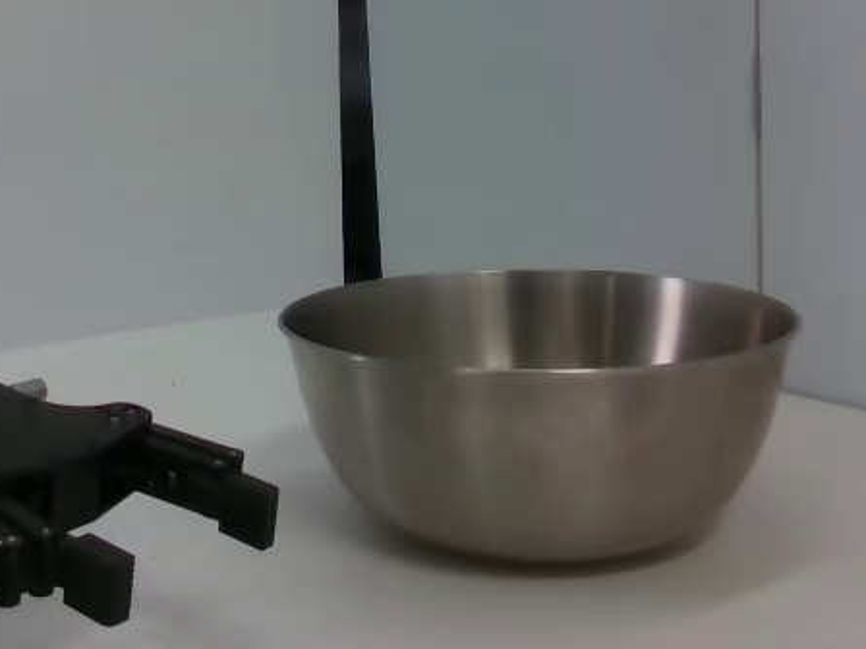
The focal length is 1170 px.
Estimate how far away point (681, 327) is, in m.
0.547
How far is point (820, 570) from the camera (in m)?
0.455
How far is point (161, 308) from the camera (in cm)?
96.4
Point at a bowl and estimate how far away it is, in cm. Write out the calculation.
Pixel: (540, 416)
Endpoints: (310, 416), (770, 416)
Apparent size = 770 - 310 = 460 px
Actual size ≈ 18.2 cm
Distance from the camera = focal length * actual size / apparent size = 1170 * 18.2 / 460 = 46.3 cm
